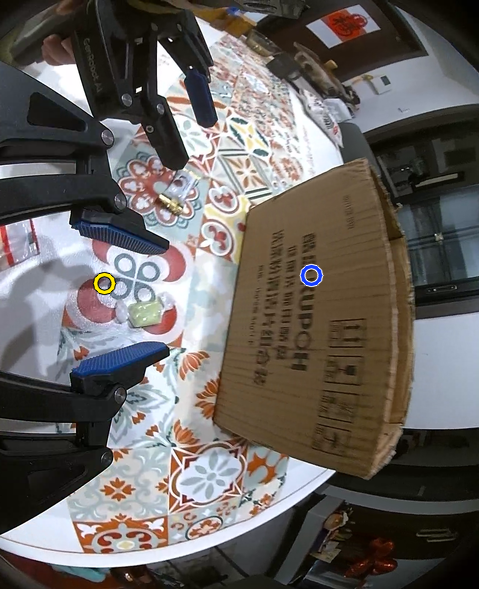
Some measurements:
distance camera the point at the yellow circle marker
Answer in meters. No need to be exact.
0.15
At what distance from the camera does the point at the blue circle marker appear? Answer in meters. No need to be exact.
0.15
